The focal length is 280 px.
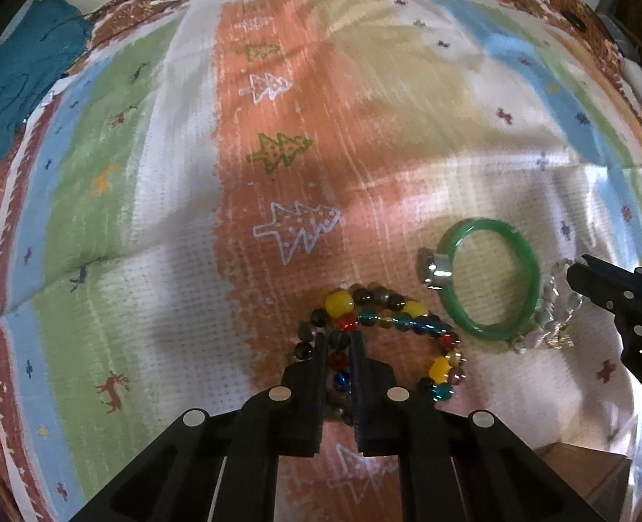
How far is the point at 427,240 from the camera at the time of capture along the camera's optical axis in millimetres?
147

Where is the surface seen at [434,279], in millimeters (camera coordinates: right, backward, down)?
(60, -137, 9)

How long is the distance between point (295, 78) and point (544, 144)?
21.4 cm

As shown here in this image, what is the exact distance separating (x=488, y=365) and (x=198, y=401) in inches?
6.24

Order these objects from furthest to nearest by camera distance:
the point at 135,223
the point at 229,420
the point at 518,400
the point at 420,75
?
the point at 420,75 > the point at 135,223 > the point at 518,400 > the point at 229,420

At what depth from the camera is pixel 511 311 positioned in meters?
0.135

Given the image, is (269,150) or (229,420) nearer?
(229,420)

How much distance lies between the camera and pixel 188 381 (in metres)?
0.122

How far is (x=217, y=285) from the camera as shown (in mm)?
136

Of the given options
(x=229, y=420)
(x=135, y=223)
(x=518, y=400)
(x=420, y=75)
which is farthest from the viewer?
(x=420, y=75)

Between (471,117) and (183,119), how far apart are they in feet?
0.733

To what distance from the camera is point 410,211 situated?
0.477ft

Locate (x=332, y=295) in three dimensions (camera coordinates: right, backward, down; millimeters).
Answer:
(6, -137, 17)

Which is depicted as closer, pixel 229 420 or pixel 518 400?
pixel 229 420

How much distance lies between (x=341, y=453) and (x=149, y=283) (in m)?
0.135

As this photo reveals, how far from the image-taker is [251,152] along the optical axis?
168 millimetres

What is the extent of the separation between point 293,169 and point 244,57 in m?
0.148

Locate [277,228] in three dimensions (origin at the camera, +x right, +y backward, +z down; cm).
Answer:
(-2.2, -13.6, -1.6)

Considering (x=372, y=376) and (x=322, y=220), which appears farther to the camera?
(x=322, y=220)

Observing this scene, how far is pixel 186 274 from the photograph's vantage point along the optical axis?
13.3 centimetres

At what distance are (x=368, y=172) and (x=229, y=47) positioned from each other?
212 mm

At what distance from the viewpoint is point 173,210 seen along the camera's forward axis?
0.504ft

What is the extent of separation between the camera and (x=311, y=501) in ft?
0.334
